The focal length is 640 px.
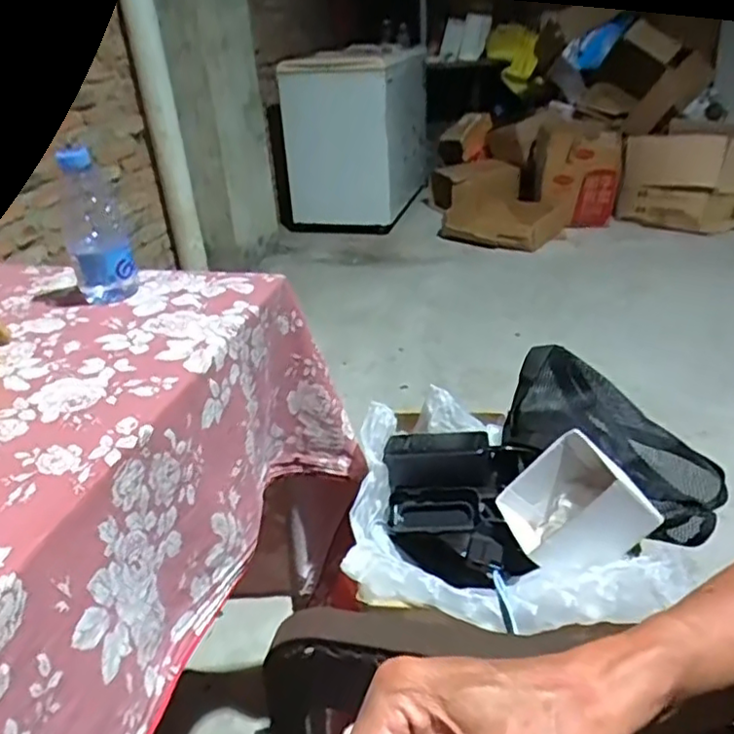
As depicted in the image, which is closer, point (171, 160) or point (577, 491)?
point (577, 491)

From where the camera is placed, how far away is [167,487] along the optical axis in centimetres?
53.8

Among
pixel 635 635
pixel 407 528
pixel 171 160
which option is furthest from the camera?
pixel 171 160

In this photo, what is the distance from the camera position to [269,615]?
1215 millimetres

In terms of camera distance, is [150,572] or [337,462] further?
[337,462]

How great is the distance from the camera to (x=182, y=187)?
2.67 m

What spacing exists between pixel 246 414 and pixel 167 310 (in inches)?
5.76

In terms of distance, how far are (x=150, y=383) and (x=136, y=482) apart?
10.0cm

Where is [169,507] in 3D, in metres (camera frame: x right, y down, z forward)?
(-0.166, 0.119, 0.542)

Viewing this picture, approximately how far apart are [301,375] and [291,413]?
54 millimetres

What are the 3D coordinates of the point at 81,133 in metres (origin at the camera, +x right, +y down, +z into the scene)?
(-0.964, -0.787, 2.169)

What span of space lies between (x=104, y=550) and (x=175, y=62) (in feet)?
8.20

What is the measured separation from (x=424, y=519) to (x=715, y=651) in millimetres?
488

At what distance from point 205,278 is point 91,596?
0.42 meters

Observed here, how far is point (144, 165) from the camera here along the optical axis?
2.50m

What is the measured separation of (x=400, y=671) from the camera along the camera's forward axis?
0.26 metres

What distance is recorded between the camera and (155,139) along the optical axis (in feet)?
8.37

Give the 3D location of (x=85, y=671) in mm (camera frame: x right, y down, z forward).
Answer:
(-190, 205, 433)

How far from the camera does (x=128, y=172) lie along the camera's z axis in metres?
2.41

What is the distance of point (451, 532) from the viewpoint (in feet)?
2.42

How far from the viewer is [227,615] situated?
1.26 meters

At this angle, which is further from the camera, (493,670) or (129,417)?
(129,417)

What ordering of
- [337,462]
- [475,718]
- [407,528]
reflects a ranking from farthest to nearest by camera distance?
[337,462] → [407,528] → [475,718]
